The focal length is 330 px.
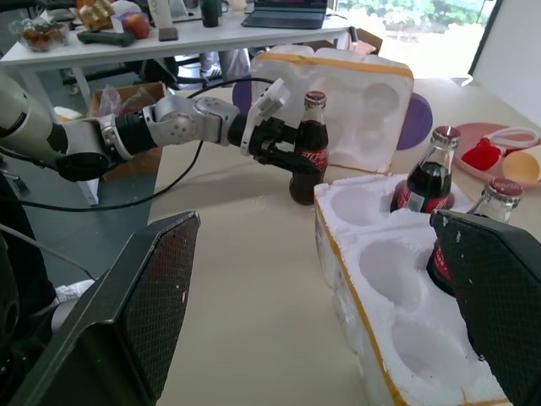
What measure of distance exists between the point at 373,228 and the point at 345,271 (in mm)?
69

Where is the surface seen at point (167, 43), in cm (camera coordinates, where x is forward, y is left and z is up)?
(131.2, 38.9, 63.1)

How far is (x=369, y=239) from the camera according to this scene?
0.347 meters

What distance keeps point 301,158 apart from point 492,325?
0.407m

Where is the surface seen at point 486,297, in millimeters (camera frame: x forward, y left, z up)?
(76, -51, -22)

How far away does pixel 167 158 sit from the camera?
62.3cm

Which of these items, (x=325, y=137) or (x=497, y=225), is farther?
(x=325, y=137)

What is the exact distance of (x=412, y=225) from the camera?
0.361 metres

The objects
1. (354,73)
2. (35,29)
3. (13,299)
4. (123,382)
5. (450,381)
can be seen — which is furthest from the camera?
(35,29)

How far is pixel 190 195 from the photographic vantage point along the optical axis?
1.785 feet

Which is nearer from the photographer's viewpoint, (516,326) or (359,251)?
(516,326)

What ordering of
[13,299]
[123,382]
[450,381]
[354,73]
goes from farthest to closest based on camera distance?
[354,73] > [13,299] > [450,381] > [123,382]

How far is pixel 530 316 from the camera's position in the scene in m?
0.064

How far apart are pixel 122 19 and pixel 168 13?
0.615ft

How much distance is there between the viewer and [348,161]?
0.579m

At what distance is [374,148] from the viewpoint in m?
0.546

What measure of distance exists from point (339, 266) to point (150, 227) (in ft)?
0.902

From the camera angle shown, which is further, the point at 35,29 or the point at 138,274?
the point at 35,29

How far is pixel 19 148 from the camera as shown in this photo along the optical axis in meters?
0.396

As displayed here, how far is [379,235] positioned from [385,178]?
0.088 metres

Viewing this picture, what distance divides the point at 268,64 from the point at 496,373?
50.2 cm

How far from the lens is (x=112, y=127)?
18.27 inches

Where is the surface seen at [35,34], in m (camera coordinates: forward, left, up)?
(1.203, 0.841, 0.615)
